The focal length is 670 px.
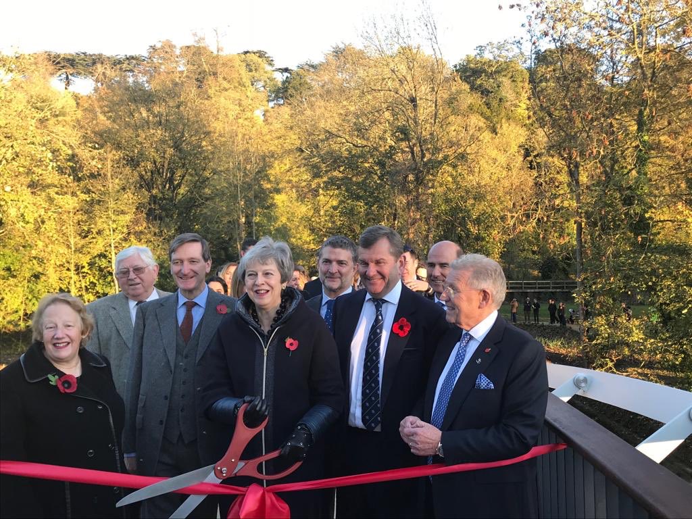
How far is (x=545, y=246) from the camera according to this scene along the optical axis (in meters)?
24.6

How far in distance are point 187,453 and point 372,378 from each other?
1.26 metres

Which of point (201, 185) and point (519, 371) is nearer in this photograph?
point (519, 371)

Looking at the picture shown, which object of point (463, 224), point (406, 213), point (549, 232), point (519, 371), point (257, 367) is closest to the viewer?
point (519, 371)

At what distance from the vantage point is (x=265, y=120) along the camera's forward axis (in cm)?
5153

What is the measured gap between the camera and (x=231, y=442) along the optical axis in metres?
3.11

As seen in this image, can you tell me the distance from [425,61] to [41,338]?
78.3 feet

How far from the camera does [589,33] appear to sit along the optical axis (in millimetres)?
18422

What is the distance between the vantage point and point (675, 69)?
16422 mm

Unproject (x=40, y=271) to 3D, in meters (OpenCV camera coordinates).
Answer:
(-13.22, 0.51, 28.95)

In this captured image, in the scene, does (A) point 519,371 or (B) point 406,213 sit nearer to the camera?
(A) point 519,371

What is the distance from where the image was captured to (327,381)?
3420 mm

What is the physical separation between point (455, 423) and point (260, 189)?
36.4 metres

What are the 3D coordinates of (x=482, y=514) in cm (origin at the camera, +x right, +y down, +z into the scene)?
(59, 110, 290)

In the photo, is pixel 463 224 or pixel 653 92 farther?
pixel 463 224

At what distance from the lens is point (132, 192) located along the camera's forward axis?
3506 cm

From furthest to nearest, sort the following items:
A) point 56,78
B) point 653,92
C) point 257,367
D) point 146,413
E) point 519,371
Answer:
1. point 56,78
2. point 653,92
3. point 146,413
4. point 257,367
5. point 519,371

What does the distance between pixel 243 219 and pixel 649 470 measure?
3618 centimetres

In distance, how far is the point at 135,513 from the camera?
11.9 ft

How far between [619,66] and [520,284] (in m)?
20.1

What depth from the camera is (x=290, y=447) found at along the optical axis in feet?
9.96

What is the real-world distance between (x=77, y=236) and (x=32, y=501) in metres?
30.8

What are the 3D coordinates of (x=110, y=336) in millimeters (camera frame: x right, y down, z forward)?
(-1610, 529, 4578)
